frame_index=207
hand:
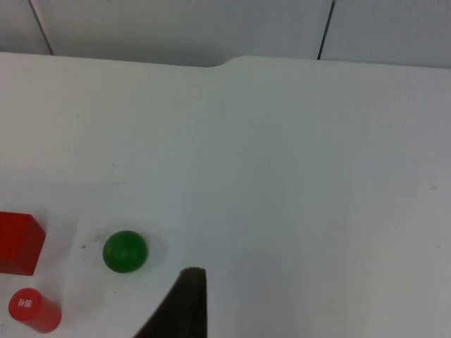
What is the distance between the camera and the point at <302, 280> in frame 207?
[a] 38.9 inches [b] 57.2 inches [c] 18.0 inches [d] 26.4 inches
[c] 18.0 inches
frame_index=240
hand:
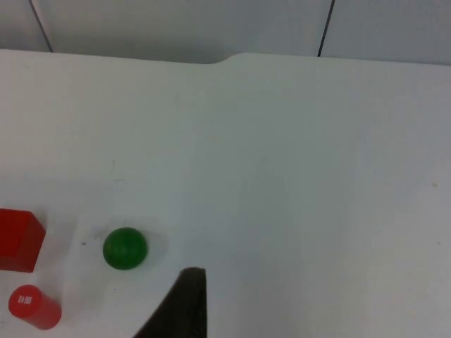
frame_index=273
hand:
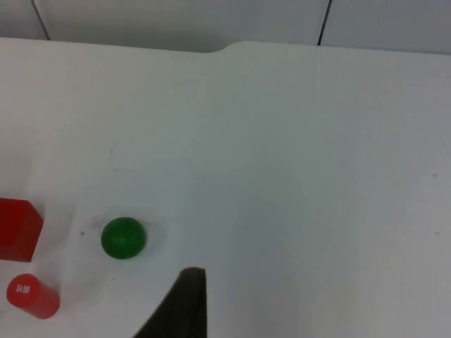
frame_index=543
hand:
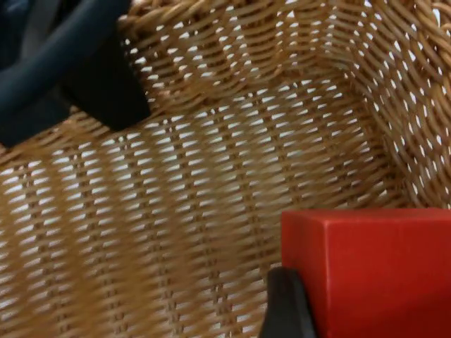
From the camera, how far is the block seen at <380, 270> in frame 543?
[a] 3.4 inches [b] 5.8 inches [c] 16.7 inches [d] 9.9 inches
[a] 3.4 inches
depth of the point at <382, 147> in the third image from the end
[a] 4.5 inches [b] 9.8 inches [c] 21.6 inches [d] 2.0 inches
[c] 21.6 inches
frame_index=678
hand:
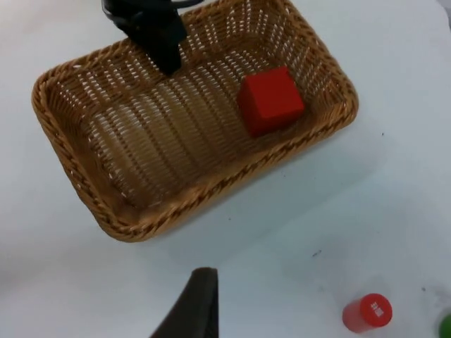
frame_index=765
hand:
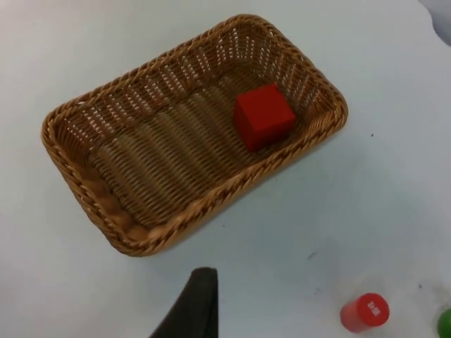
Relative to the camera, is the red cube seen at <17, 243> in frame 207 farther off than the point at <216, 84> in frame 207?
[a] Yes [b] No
[b] No
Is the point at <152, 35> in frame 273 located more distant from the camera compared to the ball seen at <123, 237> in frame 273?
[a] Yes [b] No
[a] Yes
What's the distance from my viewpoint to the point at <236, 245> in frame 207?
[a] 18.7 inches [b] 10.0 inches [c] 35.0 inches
[a] 18.7 inches
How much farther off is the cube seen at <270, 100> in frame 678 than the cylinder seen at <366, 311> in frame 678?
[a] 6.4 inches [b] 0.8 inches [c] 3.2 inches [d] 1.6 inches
[c] 3.2 inches
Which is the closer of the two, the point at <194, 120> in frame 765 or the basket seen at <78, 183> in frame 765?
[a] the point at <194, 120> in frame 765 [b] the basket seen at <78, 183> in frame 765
[b] the basket seen at <78, 183> in frame 765
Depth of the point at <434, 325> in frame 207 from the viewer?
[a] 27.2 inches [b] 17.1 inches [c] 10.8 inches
[b] 17.1 inches
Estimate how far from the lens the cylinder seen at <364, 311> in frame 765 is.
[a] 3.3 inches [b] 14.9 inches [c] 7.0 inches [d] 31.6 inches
[b] 14.9 inches
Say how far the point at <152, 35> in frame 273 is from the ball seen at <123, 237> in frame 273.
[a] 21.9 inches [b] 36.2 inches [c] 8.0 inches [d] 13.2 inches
[d] 13.2 inches
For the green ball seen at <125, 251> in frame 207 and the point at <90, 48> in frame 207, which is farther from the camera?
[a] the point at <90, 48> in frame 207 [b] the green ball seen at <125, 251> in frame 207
[a] the point at <90, 48> in frame 207
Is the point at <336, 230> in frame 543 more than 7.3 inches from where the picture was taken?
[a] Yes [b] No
[b] No
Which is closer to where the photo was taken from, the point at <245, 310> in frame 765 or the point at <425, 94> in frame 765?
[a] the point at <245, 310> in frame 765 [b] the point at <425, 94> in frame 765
[a] the point at <245, 310> in frame 765
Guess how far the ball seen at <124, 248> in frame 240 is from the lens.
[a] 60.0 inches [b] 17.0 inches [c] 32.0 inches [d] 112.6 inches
[b] 17.0 inches
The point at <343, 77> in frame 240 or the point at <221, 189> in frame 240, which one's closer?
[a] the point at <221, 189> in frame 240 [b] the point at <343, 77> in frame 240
[a] the point at <221, 189> in frame 240
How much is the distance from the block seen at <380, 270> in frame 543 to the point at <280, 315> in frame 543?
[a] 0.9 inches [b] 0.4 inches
[a] 0.9 inches
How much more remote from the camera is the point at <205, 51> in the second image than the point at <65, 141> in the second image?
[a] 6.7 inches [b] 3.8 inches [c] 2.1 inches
[b] 3.8 inches
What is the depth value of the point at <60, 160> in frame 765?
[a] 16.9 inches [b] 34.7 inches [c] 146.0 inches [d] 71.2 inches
[a] 16.9 inches
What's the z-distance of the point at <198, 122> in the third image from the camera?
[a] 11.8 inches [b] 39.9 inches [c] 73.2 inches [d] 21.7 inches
[d] 21.7 inches
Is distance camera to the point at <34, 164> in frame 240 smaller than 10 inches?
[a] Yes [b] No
[b] No
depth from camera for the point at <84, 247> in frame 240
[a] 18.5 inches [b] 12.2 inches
[a] 18.5 inches
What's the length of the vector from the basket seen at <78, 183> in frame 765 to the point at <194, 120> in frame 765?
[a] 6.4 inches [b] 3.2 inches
[a] 6.4 inches
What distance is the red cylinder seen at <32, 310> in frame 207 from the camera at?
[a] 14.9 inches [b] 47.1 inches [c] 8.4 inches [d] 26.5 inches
[a] 14.9 inches
